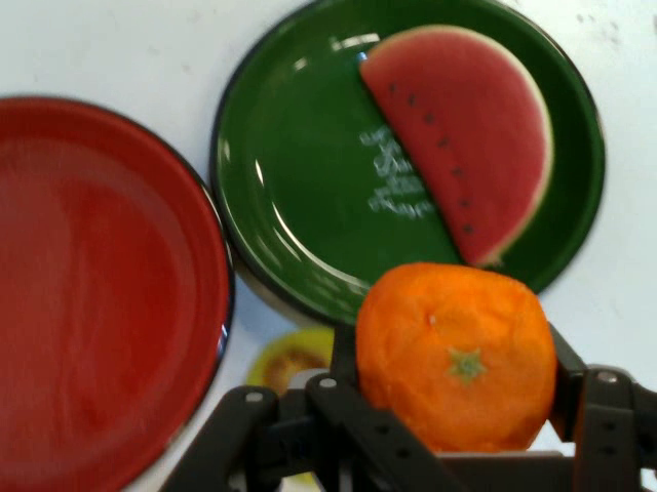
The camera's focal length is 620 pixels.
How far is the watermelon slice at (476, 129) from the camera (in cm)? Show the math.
Actual size ~ 13.1 cm
Edge pixels: (419, 27), (528, 222)
Apparent size = sqrt((528 - 419)**2 + (222 - 27)**2) = 223 px
Depth = focal length * actual size / apparent size = 620 * 13.1 / 223 = 36.4 cm
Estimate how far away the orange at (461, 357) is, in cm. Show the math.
Actual size ~ 4.7 cm
Edge pixels: (357, 357), (555, 357)
Apparent size = 555 - 357 = 198 px
Depth = focal length * actual size / apparent size = 620 * 4.7 / 198 = 14.7 cm
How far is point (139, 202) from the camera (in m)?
0.366
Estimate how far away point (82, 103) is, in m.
0.353
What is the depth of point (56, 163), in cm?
36.7
